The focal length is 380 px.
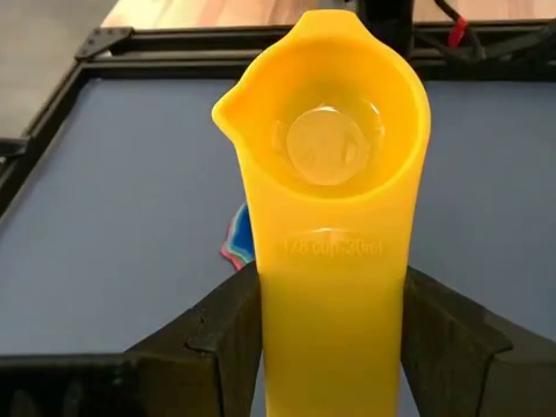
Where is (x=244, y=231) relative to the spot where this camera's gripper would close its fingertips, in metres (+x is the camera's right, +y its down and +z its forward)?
(-0.036, -0.005, 0.142)

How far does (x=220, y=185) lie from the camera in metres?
0.359

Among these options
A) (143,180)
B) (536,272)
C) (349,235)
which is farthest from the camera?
(143,180)

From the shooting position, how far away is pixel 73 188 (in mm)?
390

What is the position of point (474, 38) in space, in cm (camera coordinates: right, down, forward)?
(19.5, -16.9, 36.4)

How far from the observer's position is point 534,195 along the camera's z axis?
29.9cm

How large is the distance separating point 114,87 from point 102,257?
0.236 m

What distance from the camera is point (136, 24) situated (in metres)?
0.533

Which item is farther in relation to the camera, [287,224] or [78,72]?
[78,72]

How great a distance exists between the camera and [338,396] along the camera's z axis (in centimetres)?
9.9

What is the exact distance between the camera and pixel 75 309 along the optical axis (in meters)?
0.316

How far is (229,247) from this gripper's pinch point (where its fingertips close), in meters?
0.151

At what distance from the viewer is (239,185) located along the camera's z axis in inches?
14.00

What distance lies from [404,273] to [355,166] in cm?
3.2

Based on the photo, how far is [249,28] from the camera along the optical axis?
1.518 feet

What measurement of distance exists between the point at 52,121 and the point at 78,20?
91.12 inches

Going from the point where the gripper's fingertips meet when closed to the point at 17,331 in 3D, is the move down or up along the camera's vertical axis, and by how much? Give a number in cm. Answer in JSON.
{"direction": "down", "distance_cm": 8.2}

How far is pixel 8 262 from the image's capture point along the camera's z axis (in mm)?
354

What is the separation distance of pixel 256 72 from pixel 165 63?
0.407m

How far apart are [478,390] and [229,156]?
13.23 inches

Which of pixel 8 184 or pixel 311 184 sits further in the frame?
pixel 8 184

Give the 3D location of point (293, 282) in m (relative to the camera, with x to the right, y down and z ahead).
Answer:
(0.004, 0.019, 0.095)

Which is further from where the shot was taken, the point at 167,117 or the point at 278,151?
the point at 167,117

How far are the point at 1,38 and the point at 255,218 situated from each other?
9.651 feet

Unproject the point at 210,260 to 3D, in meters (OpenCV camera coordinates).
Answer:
(-0.057, 0.044, 0.320)

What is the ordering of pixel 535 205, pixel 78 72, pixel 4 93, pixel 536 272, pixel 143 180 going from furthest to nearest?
pixel 4 93, pixel 78 72, pixel 143 180, pixel 535 205, pixel 536 272

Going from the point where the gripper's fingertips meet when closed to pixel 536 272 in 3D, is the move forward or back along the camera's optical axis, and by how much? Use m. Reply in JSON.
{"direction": "forward", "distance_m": 0.158}
